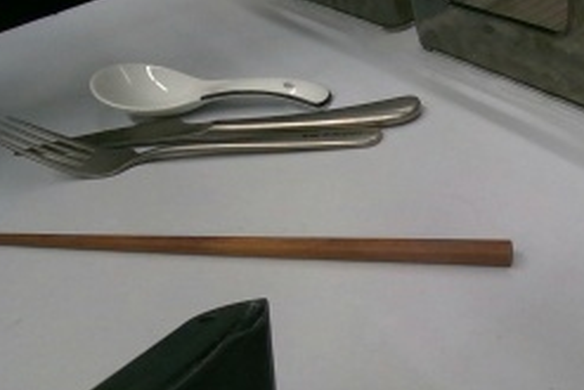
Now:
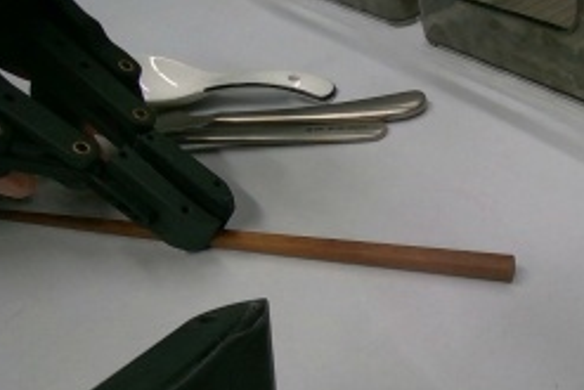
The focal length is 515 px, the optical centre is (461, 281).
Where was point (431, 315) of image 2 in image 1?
[426, 319]
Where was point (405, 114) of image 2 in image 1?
[401, 119]
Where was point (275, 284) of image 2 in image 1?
[271, 290]
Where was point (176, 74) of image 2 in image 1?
[173, 83]
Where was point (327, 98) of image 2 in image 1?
[322, 104]
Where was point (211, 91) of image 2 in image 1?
[208, 98]
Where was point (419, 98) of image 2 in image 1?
[414, 103]
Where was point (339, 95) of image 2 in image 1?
[334, 102]
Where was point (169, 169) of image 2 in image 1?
moved
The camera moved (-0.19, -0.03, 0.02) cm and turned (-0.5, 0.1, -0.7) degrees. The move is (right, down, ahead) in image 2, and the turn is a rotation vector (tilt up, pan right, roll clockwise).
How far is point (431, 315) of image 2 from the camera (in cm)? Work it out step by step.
In image 1: (426, 319)
Lens distortion: small
Corrected for the turn = (426, 319) rotated by (0.5, -0.1, 0.7) degrees = (425, 314)
Shift in x = 425 - 431 = -6 px, too small to triangulate
Estimated depth ≈ 16.4 cm
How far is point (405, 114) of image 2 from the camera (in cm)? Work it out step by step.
In image 1: (401, 119)
Lens distortion: small
Corrected for the turn = (401, 119) rotated by (0.5, -0.1, 0.7) degrees = (402, 113)
Shift in x = 402 - 405 = -3 px, too small to triangulate
Estimated depth ≈ 23.8 cm
